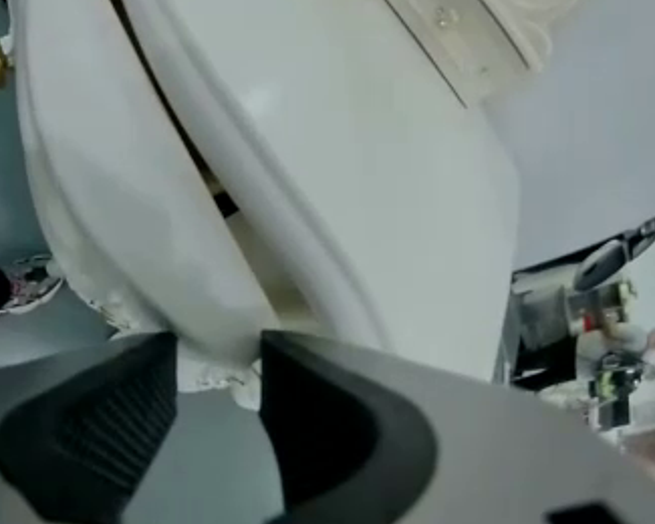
### Estimate the distance from the camera to the spot at pixel <387, 11>. Give it in centimeters.
26.1 cm

### I need to know which of the spot at pixel <313, 156> and the spot at pixel <391, 23> is farther from the camera.
the spot at pixel <391, 23>

### How far into the scene is the spot at pixel <263, 11>, counting from the camera? Give it in centimeters.
10.6 cm

### Depth of the spot at pixel <178, 107> from the viewer? Give it in centimeters.
8.2 cm

